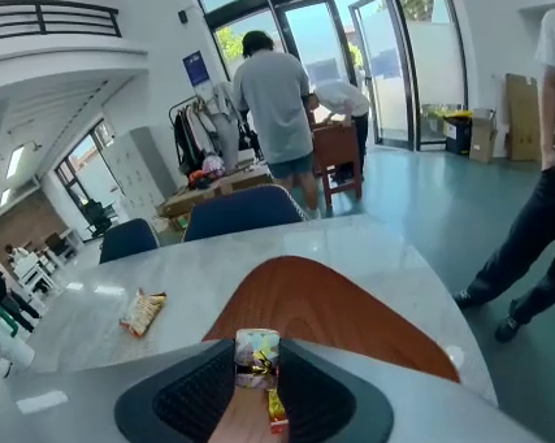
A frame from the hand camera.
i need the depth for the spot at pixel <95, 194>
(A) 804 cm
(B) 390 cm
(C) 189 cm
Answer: (B)
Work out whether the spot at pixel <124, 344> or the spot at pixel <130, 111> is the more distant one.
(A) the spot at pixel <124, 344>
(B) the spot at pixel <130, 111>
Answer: (B)
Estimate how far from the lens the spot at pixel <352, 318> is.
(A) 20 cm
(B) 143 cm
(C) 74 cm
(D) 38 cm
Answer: (A)
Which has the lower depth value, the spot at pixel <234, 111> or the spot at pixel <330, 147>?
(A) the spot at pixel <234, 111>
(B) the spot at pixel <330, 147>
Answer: (B)
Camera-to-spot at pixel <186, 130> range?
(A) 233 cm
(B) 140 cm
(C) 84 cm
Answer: (A)
